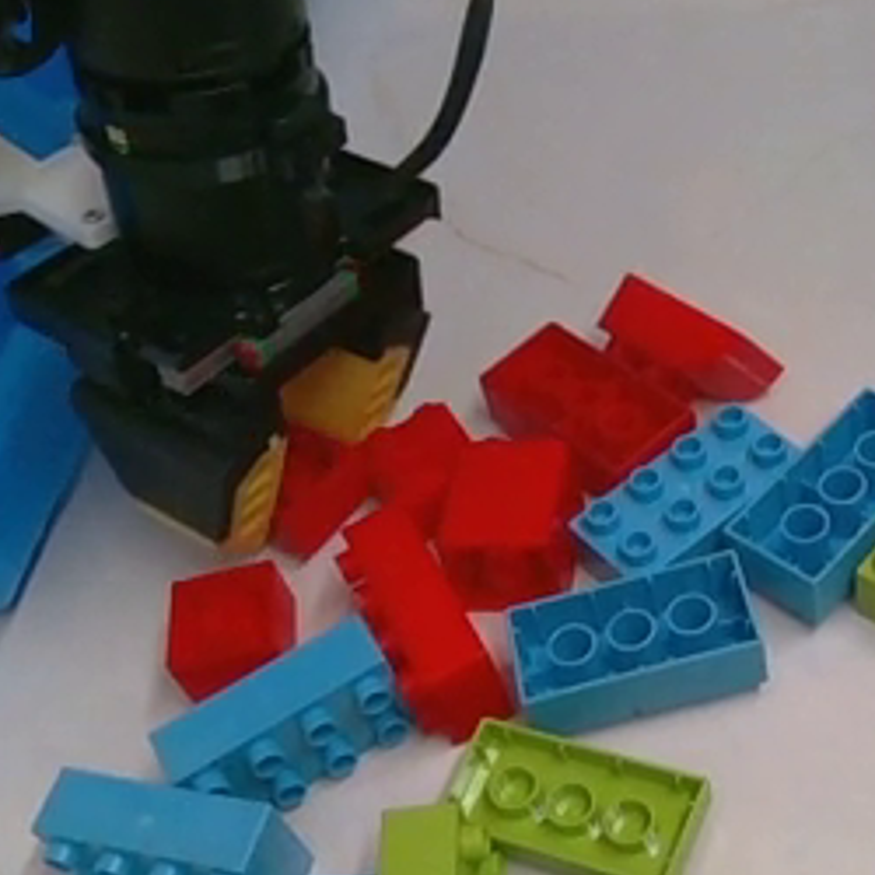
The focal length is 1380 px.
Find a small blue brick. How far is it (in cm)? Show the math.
Position in the image: (288, 726)
Edge pixels: (193, 787), (389, 671)
Size in the image = √((389 − 193)² + (787 − 671)²) = 228 px
True size ≈ 5.8 cm
Distance = focal length × true size ÷ size in the image = 1380 × 5.8 ÷ 228 = 35.1 cm
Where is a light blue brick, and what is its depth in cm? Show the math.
Position in the image: (155, 845)
Edge pixels: (38, 821), (302, 874)
Size in the image = √((302 − 38)² + (874 − 821)²) = 269 px
True size ≈ 6.9 cm
Distance = focal length × true size ÷ size in the image = 1380 × 6.9 ÷ 269 = 35.4 cm
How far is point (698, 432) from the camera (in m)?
0.399
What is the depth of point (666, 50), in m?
0.544
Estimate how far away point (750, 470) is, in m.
0.387
